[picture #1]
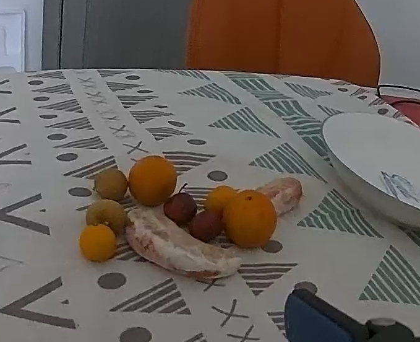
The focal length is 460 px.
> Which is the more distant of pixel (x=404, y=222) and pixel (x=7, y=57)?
pixel (x=7, y=57)
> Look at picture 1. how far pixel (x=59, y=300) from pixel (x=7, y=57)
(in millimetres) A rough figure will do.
about 1589mm
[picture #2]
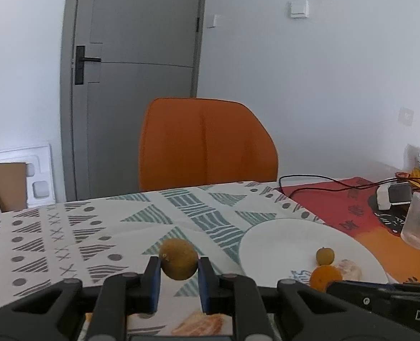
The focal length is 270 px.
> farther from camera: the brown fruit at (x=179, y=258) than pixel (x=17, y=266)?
no
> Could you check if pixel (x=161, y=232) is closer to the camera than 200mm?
no
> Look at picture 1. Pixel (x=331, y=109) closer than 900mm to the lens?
yes
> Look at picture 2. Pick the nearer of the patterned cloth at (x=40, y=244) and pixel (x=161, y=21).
the patterned cloth at (x=40, y=244)
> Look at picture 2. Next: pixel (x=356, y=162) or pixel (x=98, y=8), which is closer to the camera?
pixel (x=356, y=162)
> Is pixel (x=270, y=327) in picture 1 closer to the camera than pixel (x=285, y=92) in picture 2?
yes
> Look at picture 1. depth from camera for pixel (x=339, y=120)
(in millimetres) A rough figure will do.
about 493mm
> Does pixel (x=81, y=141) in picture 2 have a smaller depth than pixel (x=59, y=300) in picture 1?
no
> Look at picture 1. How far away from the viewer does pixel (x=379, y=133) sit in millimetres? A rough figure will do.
about 516mm
